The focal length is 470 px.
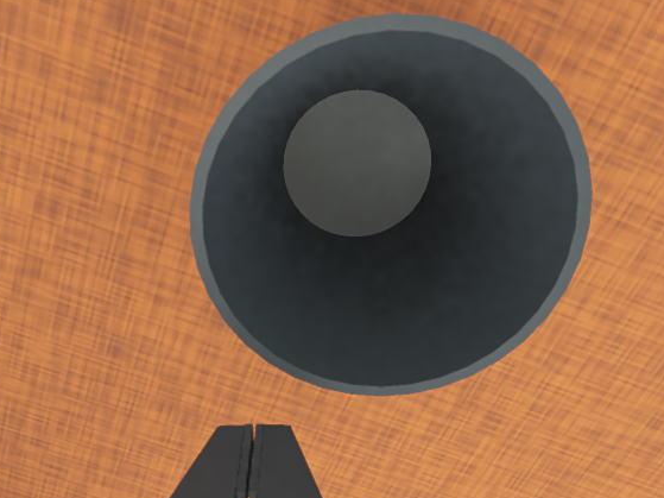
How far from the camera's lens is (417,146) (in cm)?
17.9

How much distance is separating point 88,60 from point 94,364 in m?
0.135

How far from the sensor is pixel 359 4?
164mm

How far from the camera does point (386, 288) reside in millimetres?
158

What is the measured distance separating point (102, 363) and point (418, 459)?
6.33 inches

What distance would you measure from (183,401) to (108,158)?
11.9 cm

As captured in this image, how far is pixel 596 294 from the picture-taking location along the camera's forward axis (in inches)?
8.17

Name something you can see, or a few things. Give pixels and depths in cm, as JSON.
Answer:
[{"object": "cup", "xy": [390, 205], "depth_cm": 18.6}]

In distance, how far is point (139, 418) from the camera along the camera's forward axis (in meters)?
0.224

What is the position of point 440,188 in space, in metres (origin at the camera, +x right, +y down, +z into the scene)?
(0.039, -0.022, 0.173)

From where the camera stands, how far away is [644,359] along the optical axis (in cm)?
22.0

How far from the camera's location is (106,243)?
0.192 metres

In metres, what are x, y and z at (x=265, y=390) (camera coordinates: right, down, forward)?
(-0.032, 0.067, 0.220)

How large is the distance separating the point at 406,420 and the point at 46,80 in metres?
0.214

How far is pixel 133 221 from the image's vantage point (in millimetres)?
189
